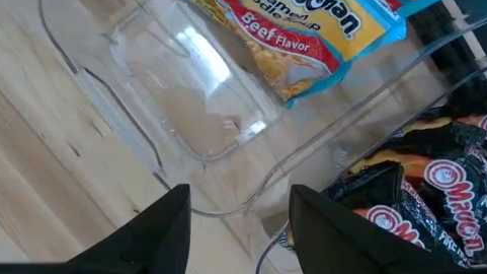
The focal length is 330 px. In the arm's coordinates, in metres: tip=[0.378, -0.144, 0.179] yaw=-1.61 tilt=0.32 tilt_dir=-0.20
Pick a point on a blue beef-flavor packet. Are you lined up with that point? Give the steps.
Blue beef-flavor packet: pixel (272, 24)
Spot straight below the gripper: (211, 154)
Offset right in the picture ≈ 0.037 m
Offset up in the picture ≈ 0.095 m
Picture right, in the arm's axes = (cos(yaw), sin(yaw)) = (cos(-1.61), sin(-1.61)) = (-0.039, -0.999)
Picture up, in the arm's axes = (-sin(yaw), cos(yaw)) = (0.999, -0.039)
Move = offset right × picture right + offset up × picture up = 0.037 × (-0.039, -0.999) + 0.095 × (0.999, -0.039) = (0.093, -0.041) m
New position = tip + move = (0.378, -0.144) + (0.093, -0.041) = (0.471, -0.185) m
Distance to move = √(0.093² + (-0.041)²) = 0.102 m
Lined up (within 0.02 m)? 0.102 ≥ 0.02, so no
